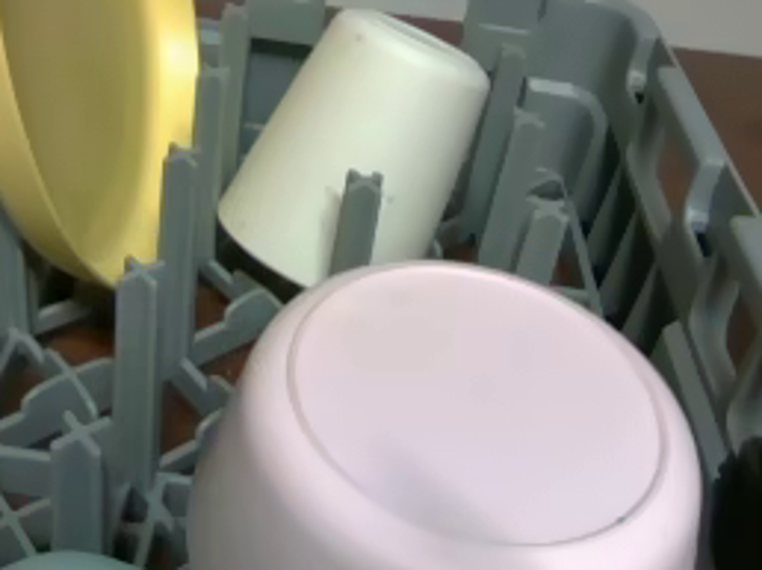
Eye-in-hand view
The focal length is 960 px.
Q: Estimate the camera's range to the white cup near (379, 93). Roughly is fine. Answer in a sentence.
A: The range from the camera to the white cup near (379, 93) is 307 millimetres.
